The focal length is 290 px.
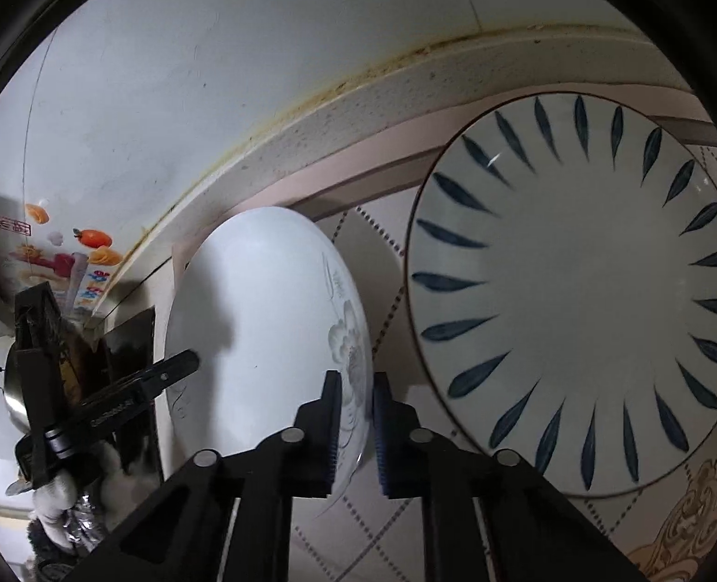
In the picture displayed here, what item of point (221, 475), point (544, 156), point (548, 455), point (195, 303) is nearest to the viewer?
point (221, 475)

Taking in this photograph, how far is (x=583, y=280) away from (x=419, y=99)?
5.45 inches

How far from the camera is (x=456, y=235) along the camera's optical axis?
0.14m

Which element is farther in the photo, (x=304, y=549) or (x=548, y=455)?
(x=304, y=549)

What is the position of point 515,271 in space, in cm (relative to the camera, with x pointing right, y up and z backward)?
(7.7, 1.1, -12.5)

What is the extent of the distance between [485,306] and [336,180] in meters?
0.13

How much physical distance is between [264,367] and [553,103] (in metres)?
0.25

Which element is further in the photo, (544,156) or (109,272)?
(109,272)

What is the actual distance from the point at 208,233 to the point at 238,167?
9.5 centimetres

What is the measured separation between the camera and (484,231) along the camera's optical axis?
13.5 centimetres

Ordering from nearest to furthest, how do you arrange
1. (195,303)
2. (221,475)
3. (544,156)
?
(221,475), (544,156), (195,303)

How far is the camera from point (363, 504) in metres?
0.13

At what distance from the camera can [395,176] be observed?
0.17 metres

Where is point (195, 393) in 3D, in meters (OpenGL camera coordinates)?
(-0.128, -0.079, -0.188)

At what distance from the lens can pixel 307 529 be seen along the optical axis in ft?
0.48

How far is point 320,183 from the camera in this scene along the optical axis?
0.649 feet

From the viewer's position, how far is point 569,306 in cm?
10.8

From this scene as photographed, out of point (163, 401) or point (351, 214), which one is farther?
point (163, 401)

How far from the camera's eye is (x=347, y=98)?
0.15 metres

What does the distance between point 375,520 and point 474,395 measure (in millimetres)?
98

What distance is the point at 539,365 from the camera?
11.0 centimetres

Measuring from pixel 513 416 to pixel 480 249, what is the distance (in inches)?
3.28

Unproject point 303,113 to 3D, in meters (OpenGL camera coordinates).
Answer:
(-0.036, 0.121, -0.165)
